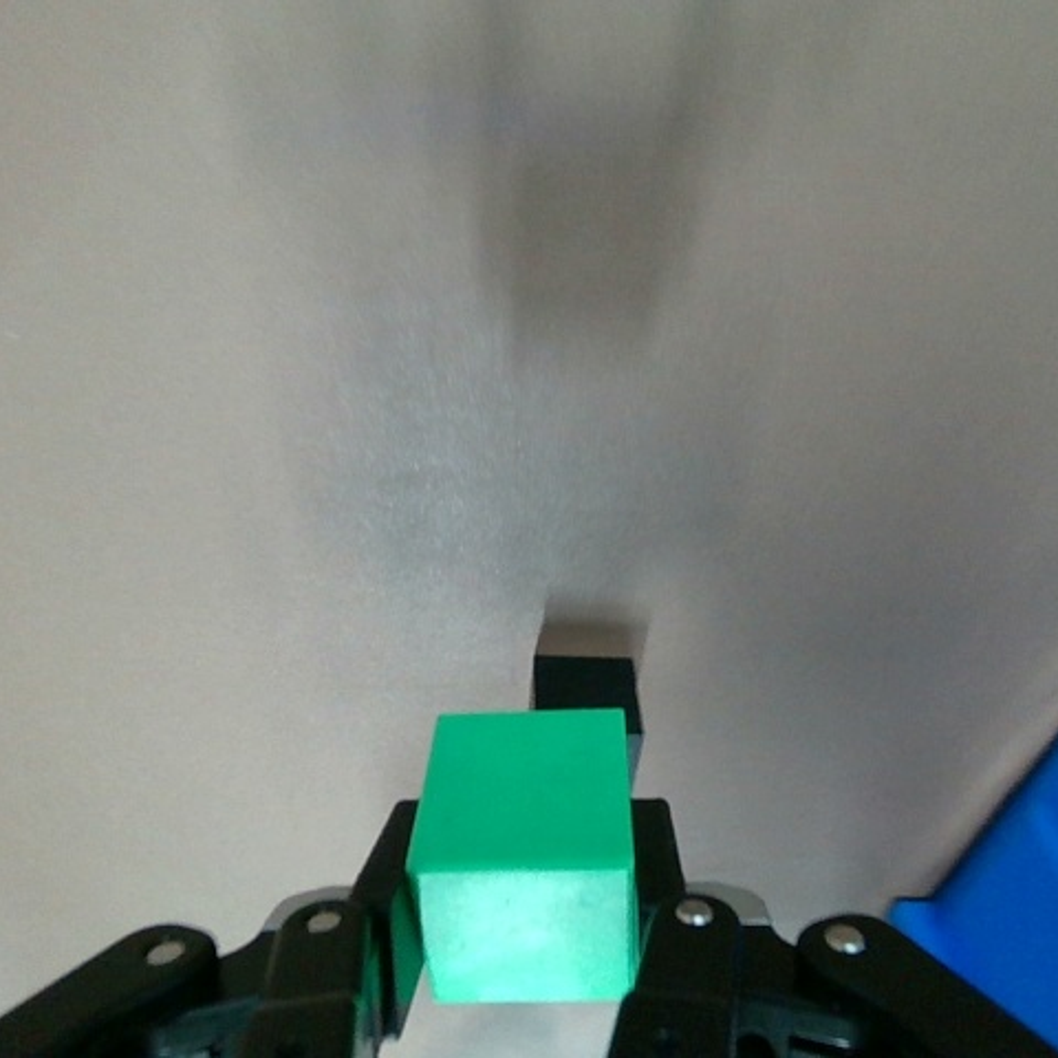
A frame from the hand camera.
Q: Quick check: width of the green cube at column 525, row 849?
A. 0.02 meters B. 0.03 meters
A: B.
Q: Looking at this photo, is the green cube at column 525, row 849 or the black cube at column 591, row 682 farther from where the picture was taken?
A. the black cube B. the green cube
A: A.
